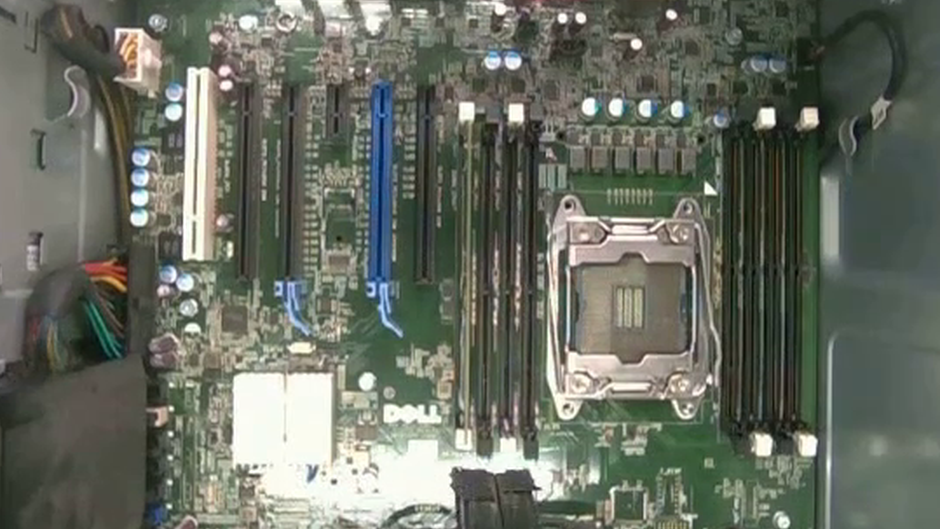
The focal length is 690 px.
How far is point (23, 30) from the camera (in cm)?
25.2
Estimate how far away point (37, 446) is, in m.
0.22
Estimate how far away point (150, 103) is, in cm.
32.3
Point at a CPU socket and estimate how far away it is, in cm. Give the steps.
Position in the image: (630, 320)
Opposite edges: (632, 398), (635, 218)
Apparent size = sqrt((635 - 632)^2 + (398 - 218)^2) = 180 px
Real size: about 8.5 cm
Distance from the camera = focal length * real size / apparent size = 690 * 8.5 / 180 = 32.6 cm
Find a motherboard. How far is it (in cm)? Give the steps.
Position in the image: (483, 233)
Opposite edges: (159, 291), (814, 279)
Apparent size = sqrt((814 - 159)^2 + (291 - 279)^2) = 655 px
Real size: about 30.8 cm
Distance from the camera = focal length * real size / apparent size = 690 * 30.8 / 655 = 32.4 cm
